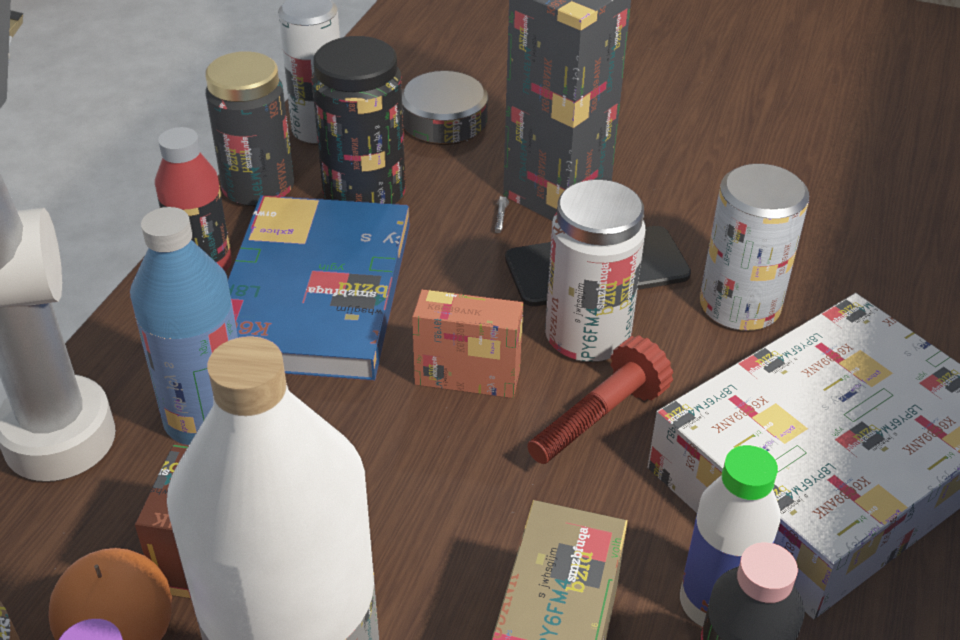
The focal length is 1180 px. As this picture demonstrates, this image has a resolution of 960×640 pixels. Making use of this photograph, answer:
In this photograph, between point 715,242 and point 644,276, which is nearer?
point 715,242

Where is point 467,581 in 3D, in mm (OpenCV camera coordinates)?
(-8, 171, 769)

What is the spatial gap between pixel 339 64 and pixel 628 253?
30.2 centimetres

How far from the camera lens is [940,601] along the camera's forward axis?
76.1 centimetres

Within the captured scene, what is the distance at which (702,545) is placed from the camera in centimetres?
70.3

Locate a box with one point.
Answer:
(467, 343)

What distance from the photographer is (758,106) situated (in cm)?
119.0

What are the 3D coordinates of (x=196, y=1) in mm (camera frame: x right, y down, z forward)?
(-724, -814, 3009)

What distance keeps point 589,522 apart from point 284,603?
0.25 m

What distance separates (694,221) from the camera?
1.05 metres

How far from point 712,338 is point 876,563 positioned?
23.7 centimetres

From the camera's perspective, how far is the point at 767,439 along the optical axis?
781mm

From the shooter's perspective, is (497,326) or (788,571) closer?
(788,571)

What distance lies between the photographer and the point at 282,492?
491 mm

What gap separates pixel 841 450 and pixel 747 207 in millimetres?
197

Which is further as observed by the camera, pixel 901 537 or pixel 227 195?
pixel 227 195

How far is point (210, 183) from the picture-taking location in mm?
934

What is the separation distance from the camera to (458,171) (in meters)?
1.10
